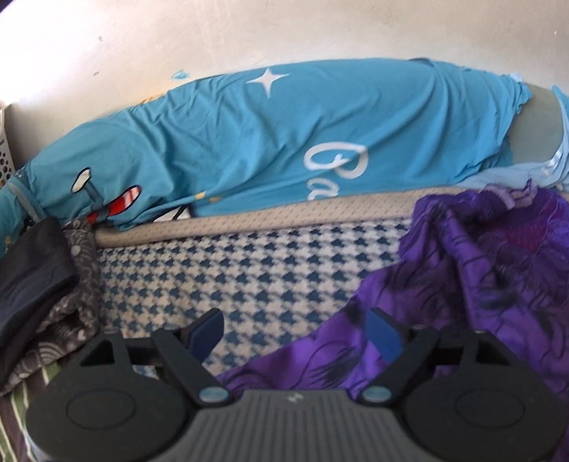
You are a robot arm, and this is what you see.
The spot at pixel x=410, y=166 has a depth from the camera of 12.2 inches.
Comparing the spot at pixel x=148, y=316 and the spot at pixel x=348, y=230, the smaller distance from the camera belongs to the spot at pixel x=148, y=316.
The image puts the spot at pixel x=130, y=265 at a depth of 12.8 inches.
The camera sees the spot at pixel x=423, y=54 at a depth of 12.0 inches.
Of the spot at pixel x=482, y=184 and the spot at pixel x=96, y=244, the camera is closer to the spot at pixel x=482, y=184.
